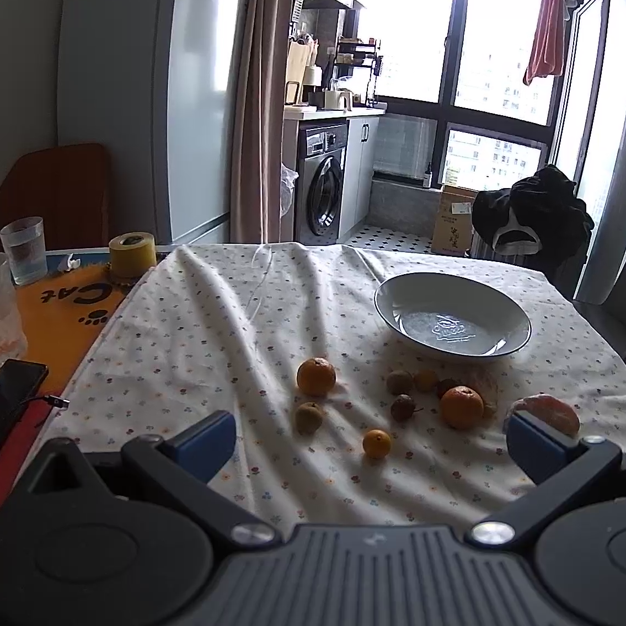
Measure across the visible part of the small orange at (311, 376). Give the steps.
True span ≈ 3.7 cm
Edges: (296, 376), (335, 376)
Span in the image = 335 − 296 = 39 px
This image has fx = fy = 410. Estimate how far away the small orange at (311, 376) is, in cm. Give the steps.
Distance from the camera = focal length × true span ÷ span in the image = 410 × 3.7 ÷ 39 = 38.9 cm
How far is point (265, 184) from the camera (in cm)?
135.0
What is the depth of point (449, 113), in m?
2.576
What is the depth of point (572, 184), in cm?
124.8
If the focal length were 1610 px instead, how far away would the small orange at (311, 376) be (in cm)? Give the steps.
Distance from the camera = focal length × true span ÷ span in the image = 1610 × 3.7 ÷ 39 = 152.7 cm
